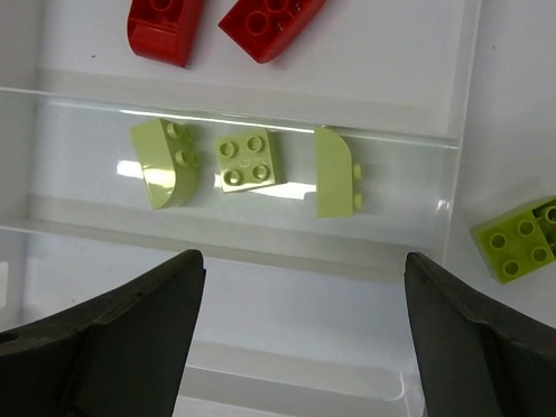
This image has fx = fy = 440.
Measured from the camera, the brighter green brick located at (525, 235) is 22.0 cm away.
Measured from the camera, the white tray located at (288, 311) is 27.0 cm away.
From the brighter green brick located at (525, 235) to point (117, 95) it is 25.2 cm.
The distance between the camera and point (48, 371) comes out to 7.0 cm.
Point (390, 289) is at a depth of 25.7 cm.
A string stretched from the white tray located at (288, 311) to point (48, 371) would measure 20.7 cm.
